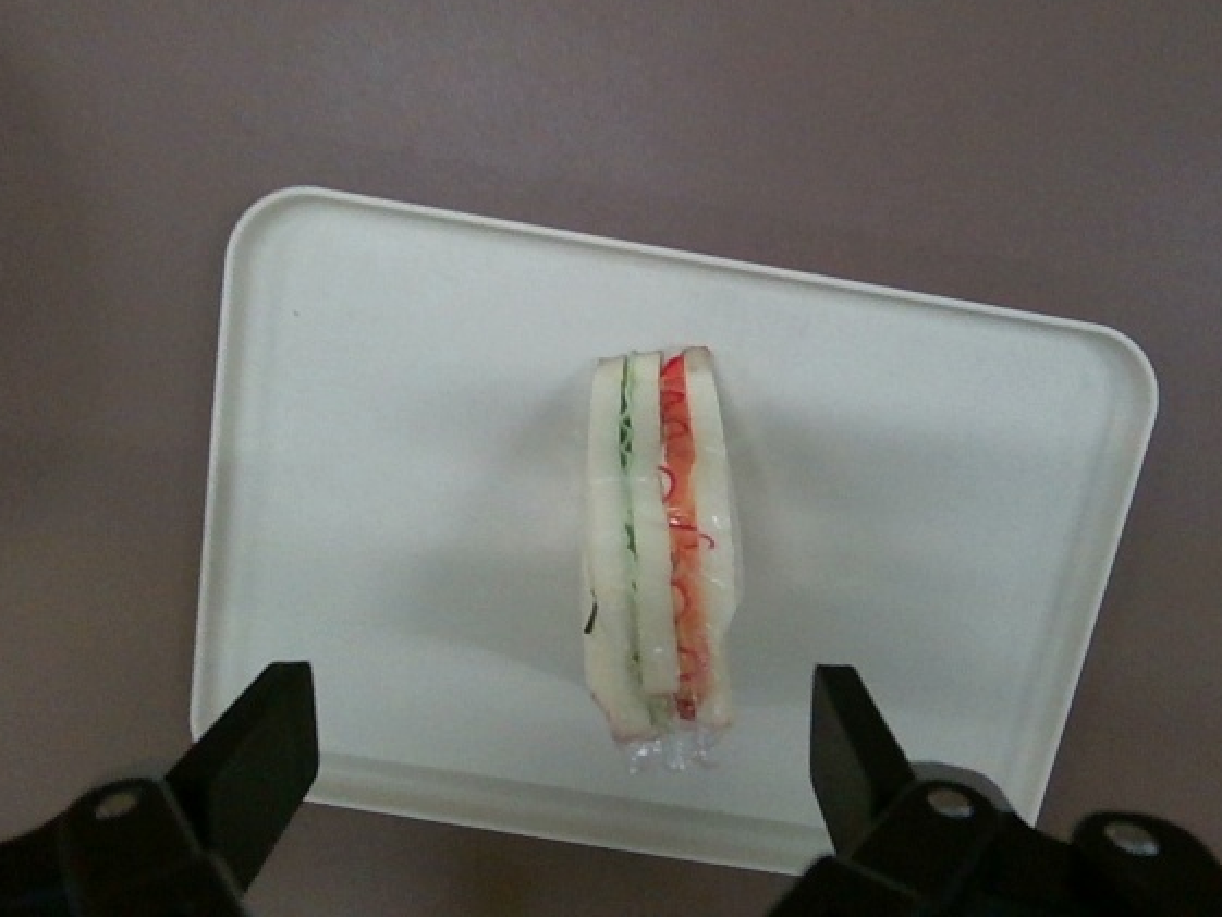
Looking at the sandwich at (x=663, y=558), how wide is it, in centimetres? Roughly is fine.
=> about 6 cm
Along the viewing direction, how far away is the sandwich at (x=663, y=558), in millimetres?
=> about 299 mm
